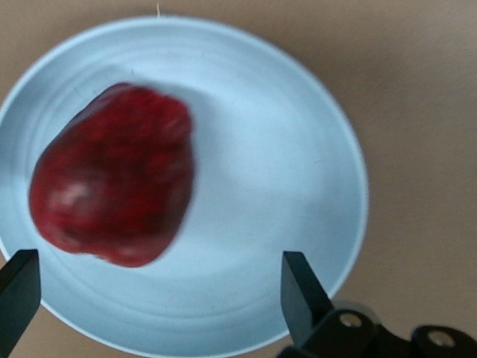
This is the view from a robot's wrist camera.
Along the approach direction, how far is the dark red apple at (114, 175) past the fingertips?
1.6 centimeters

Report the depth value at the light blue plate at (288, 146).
21.6 centimeters

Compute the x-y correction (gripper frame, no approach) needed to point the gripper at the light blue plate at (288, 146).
6.4 centimeters right, 4.3 centimeters up

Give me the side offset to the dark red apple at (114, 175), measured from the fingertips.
2.0 centimeters left

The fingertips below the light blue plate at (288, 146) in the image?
yes

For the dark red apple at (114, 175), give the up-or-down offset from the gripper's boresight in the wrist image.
3.7 centimeters up

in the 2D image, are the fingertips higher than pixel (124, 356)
yes

